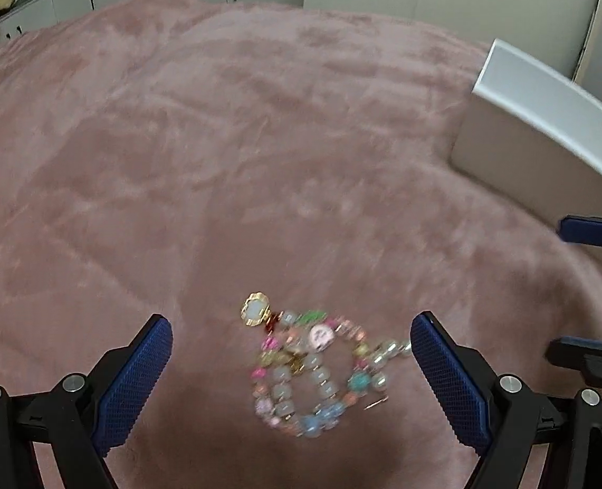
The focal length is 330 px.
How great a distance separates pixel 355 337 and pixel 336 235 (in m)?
0.074

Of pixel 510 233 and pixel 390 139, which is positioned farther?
pixel 390 139

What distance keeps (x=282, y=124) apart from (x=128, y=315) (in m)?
0.210

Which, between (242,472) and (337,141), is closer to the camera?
(242,472)

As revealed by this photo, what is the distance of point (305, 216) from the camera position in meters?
0.233

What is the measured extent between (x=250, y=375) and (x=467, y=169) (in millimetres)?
266

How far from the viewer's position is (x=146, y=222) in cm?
20.8

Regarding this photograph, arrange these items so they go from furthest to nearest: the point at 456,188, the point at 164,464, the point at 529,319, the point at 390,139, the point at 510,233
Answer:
the point at 390,139 → the point at 456,188 → the point at 510,233 → the point at 529,319 → the point at 164,464

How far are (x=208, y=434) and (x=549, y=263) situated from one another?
0.294 meters

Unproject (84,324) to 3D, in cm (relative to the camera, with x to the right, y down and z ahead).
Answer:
(-13.1, 5.1, 16.2)

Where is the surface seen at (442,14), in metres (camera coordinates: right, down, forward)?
(0.547, -0.854, 0.909)

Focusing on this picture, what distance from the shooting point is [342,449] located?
0.154 m

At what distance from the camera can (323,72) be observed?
1.154 ft

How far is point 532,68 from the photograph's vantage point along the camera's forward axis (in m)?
0.272

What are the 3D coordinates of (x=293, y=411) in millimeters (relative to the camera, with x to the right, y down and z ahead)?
(-3, 93, 163)

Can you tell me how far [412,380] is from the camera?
0.180 metres

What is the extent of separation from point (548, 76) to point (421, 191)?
0.249 metres

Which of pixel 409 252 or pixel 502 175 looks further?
pixel 502 175

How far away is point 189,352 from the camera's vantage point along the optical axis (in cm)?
17.3

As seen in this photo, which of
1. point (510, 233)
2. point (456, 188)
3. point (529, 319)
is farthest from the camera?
point (456, 188)

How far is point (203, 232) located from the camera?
21.5cm

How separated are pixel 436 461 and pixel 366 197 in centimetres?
19.7

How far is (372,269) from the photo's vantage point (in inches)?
8.51
